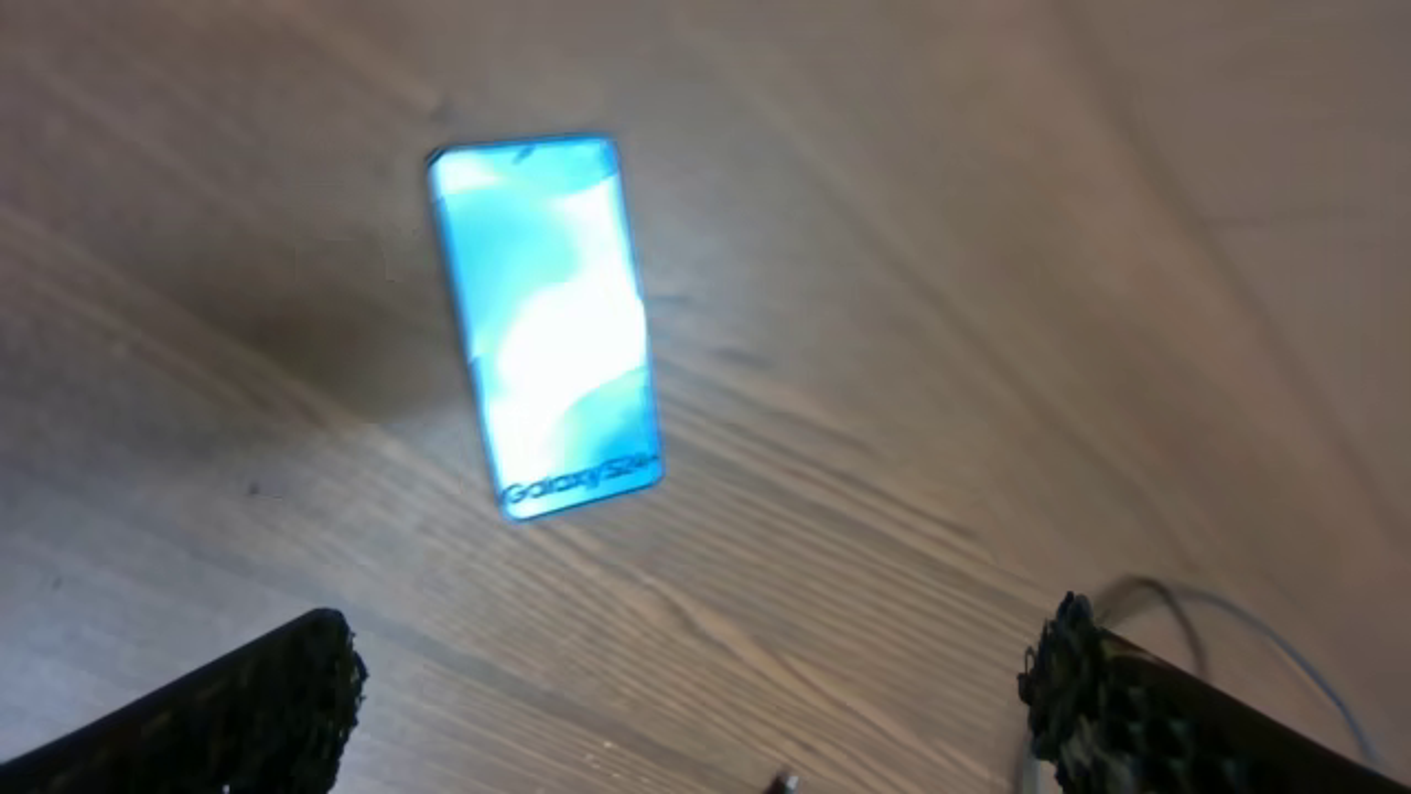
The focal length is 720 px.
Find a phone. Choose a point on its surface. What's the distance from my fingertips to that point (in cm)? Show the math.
Where the fingertips would meet: at (700, 652), depth ≈ 9.5 cm
Phone: at (525, 195), depth ≈ 29.0 cm
Ahead = object depth - fingertip depth = 29.0 - 9.5 = 19.5 cm
Right of the fingertips ≈ -7.3 cm
Down from the fingertips ≈ -11.6 cm
Total distance = √(ahead² + right² + down²) = √(19.5² + (-7.3)² + (-11.6)²) = 23.8 cm
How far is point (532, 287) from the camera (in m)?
0.298
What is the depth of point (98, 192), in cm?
24.2
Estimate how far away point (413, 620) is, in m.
0.311
